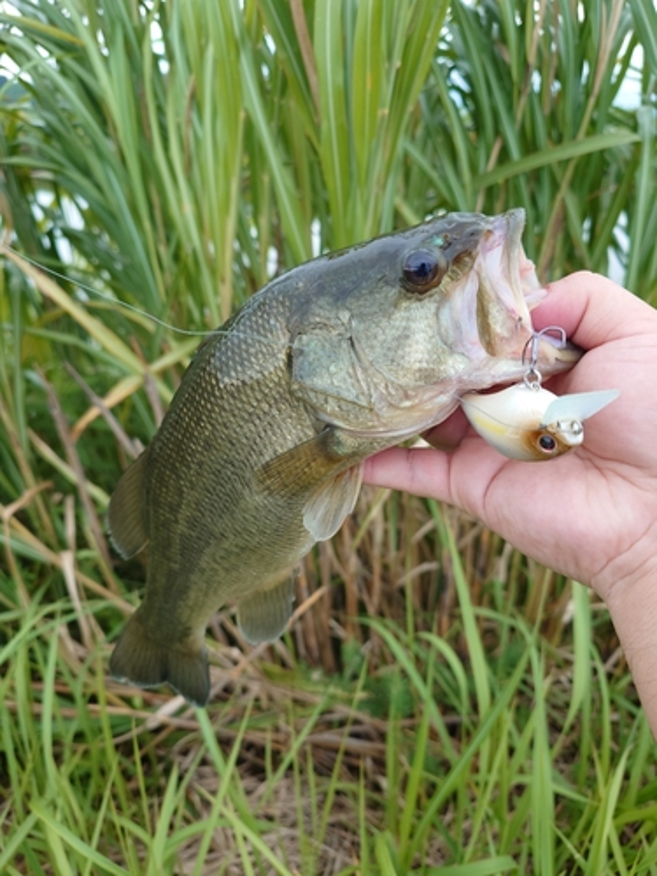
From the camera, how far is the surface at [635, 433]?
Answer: 42.0 cm
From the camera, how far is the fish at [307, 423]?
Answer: 42.1 cm
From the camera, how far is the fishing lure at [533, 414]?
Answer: 37.6 cm
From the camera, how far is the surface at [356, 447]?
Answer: 42.0 cm
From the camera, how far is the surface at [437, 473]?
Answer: 49.3 cm
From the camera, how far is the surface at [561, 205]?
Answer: 59.3 cm
